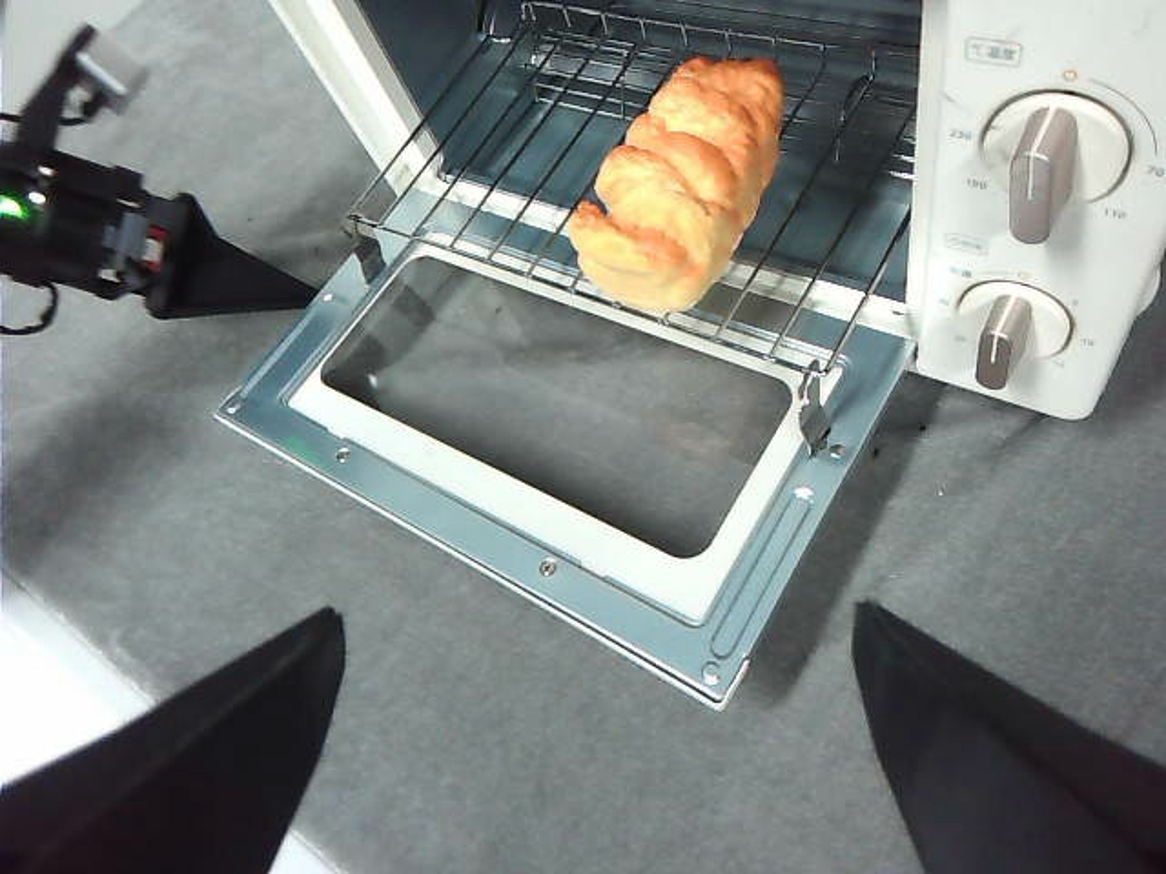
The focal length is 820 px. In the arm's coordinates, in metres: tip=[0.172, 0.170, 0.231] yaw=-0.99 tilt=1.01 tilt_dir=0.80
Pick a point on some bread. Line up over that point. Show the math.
Bread: at (682, 186)
Going straight down, the gripper lands at: (790, 847)
Offset right in the image ≈ 0.004 m
Offset up in the image ≈ 0.195 m
Image right, in the arm's axes = (cos(yaw), sin(yaw)) = (cos(-0.99), sin(-0.99)) = (0.549, -0.836)
Image up, in the arm's axes = (-sin(yaw), cos(yaw)) = (0.836, 0.549)
Move = offset right × image right + offset up × image up = 0.004 × (0.549, -0.836) + 0.195 × (0.836, 0.549) = (0.165, 0.104) m
New position = tip + move = (0.172, 0.170) + (0.165, 0.104) = (0.337, 0.274) m
Length of the move = √(0.165² + 0.104²) = 0.195 m
Already lined up (within 0.02 m)? 0.195 ≥ 0.02, so no
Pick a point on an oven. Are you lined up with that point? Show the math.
Oven: at (633, 465)
Going straight down, the gripper lands at: (790, 847)
Offset right in the image ≈ -0.051 m
Offset up in the image ≈ 0.163 m
Image right, in the arm's axes = (cos(yaw), sin(yaw)) = (cos(-0.99), sin(-0.99)) = (0.549, -0.836)
Image up, in the arm's axes = (-sin(yaw), cos(yaw)) = (0.836, 0.549)
Move = offset right × image right + offset up × image up = -0.051 × (0.549, -0.836) + 0.163 × (0.836, 0.549) = (0.108, 0.132) m
New position = tip + move = (0.172, 0.170) + (0.108, 0.132) = (0.280, 0.302) m
Length of the move = √(0.108² + 0.132²) = 0.171 m
Lined up (within 0.02 m)? 0.171 ≥ 0.02, so no
